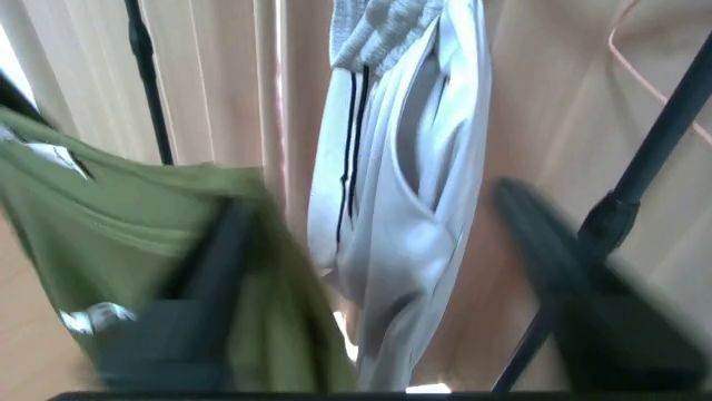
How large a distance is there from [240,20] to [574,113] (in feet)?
1.672

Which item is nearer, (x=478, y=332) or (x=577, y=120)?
(x=577, y=120)

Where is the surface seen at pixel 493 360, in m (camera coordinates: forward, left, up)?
(0.728, -0.285, -0.322)

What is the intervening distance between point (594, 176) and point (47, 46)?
1.146m

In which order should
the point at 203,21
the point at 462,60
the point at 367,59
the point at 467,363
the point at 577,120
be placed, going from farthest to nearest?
the point at 467,363
the point at 203,21
the point at 577,120
the point at 367,59
the point at 462,60

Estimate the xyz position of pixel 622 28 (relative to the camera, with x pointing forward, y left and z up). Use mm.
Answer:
(362, -274, 175)

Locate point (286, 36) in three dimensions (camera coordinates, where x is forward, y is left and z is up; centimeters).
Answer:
(56.0, 10.2, 25.5)

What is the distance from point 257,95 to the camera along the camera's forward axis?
0.653m

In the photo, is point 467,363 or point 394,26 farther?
point 467,363

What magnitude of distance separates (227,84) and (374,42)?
1.451ft

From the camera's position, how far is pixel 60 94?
93.9 centimetres

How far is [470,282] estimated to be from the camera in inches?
27.38

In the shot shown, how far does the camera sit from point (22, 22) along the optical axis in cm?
84.9

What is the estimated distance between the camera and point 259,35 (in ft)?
1.935

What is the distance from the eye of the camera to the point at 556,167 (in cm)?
47.1

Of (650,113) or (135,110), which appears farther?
(135,110)

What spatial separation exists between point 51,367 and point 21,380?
0.064 metres

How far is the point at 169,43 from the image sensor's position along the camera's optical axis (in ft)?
2.387

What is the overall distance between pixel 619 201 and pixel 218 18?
0.598 meters

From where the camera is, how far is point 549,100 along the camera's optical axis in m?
0.433

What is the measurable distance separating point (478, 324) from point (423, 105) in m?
0.610

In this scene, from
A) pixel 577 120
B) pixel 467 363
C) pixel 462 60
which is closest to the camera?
pixel 462 60

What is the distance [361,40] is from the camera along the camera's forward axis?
0.293m
